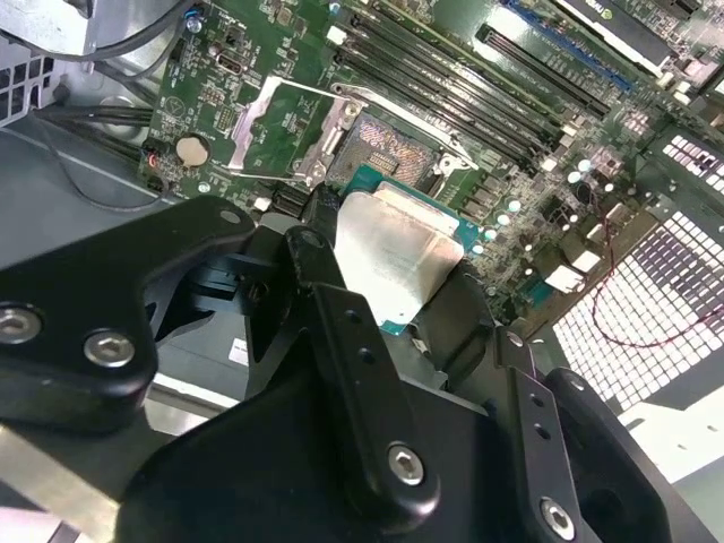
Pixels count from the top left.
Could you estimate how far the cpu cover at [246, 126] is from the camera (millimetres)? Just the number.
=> 235
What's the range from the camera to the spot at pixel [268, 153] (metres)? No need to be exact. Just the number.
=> 0.30
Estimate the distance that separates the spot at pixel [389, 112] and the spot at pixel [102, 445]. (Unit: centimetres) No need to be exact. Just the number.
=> 25
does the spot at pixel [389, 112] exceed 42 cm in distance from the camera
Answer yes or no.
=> No.
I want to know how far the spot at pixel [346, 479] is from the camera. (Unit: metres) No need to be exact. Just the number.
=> 0.06
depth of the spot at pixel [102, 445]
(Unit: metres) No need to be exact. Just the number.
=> 0.06
